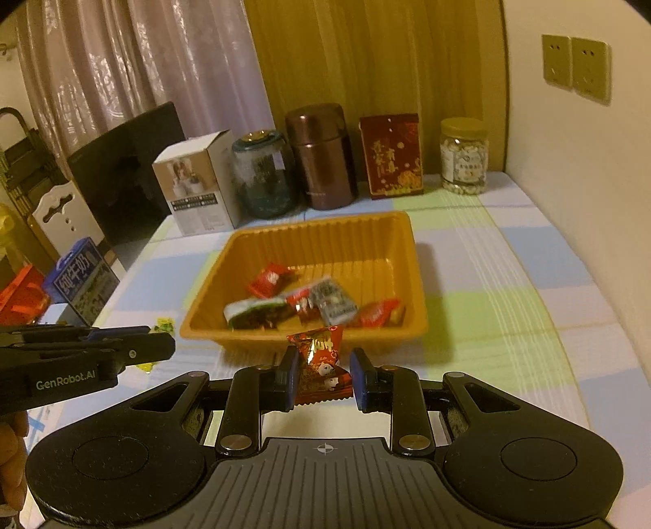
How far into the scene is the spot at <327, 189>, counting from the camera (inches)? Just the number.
21.8
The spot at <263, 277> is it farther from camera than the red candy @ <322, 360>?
Yes.
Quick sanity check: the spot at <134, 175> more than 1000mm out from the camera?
No.
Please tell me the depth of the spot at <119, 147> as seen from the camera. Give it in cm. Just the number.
64.6
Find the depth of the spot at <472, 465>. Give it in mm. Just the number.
47
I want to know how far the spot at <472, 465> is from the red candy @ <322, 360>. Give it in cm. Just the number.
9.3
